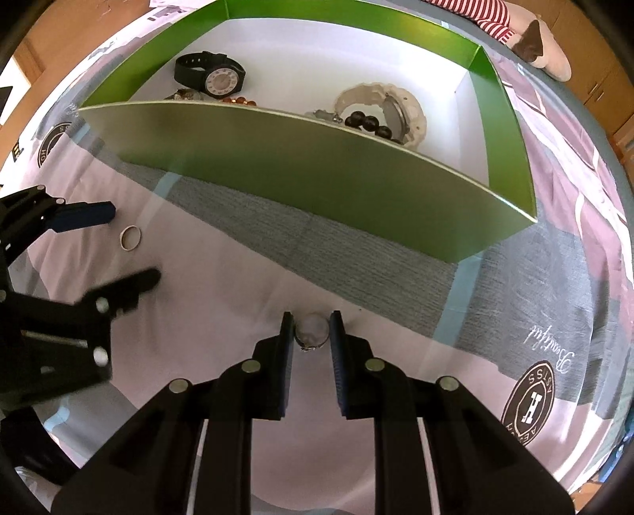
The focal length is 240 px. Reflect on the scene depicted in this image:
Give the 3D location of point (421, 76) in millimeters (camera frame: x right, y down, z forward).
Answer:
(114, -192, 187)

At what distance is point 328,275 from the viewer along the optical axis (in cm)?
13.5

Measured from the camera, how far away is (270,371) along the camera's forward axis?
0.078 m

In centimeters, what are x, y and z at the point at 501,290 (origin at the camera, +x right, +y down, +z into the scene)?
(12.8, 2.2, 12.9)

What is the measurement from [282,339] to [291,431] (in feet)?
0.210

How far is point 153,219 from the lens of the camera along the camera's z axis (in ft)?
0.460

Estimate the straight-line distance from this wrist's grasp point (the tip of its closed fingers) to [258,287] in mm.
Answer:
38

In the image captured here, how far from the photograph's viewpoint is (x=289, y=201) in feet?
0.452

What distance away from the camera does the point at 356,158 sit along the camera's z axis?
0.083 m

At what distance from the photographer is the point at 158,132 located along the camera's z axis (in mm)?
101

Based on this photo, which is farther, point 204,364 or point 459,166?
point 459,166

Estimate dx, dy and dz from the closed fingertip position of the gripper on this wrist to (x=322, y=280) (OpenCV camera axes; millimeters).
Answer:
(4, -24, 5)

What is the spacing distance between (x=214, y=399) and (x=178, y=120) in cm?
11.5

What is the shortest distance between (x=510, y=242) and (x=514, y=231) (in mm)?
89

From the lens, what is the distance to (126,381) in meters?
0.110

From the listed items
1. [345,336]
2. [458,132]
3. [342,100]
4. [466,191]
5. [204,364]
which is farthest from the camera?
[458,132]

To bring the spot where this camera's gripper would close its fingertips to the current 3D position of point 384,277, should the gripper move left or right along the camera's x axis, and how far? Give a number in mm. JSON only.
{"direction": "right", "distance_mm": 39}

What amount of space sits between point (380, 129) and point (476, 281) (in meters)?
0.112

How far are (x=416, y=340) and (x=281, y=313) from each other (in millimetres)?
79

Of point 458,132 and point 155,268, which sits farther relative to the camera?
point 458,132

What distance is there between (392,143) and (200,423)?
0.374 feet

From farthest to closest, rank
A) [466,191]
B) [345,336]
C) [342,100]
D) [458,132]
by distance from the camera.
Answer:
[458,132] → [342,100] → [345,336] → [466,191]

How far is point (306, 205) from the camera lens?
0.136m

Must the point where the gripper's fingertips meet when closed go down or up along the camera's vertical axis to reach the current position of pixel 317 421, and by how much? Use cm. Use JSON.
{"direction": "down", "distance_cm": 5.3}

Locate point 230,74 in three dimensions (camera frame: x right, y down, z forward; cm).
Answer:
(-6.8, -15.1, 15.0)

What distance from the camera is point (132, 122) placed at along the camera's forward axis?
3.72 inches

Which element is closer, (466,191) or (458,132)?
(466,191)
